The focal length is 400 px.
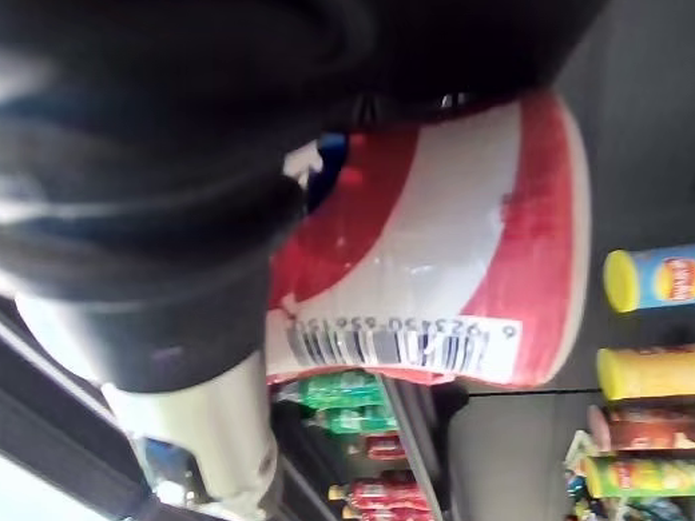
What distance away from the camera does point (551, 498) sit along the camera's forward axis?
906 millimetres

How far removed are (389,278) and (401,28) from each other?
2.31 inches

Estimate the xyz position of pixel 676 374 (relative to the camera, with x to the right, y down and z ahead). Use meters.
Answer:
(0.351, 0.123, 0.436)

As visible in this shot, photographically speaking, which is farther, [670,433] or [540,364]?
[670,433]

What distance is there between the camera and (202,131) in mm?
54

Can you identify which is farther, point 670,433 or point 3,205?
point 670,433

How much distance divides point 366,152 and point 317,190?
0.015 metres

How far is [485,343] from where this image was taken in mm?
91

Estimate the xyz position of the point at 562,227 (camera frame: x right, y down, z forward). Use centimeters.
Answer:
(4.3, -0.6, 8.4)

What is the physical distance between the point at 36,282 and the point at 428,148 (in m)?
0.076

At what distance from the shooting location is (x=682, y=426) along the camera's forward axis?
0.518m

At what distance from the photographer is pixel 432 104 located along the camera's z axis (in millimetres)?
110

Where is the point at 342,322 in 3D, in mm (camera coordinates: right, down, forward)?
(-1, 16, 101)

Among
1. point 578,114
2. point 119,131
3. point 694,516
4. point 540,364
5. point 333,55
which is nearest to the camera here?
point 119,131

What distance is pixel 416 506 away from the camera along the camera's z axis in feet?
2.457

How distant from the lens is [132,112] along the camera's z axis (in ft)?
0.165

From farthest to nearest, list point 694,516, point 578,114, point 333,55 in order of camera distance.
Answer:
point 694,516
point 578,114
point 333,55

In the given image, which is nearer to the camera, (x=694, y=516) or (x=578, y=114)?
(x=578, y=114)

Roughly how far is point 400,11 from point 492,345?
0.078m

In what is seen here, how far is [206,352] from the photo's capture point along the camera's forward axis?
0.234 feet

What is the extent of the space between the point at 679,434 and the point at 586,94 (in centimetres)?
44.0

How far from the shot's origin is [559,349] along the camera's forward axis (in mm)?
91

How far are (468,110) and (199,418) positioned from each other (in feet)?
0.302
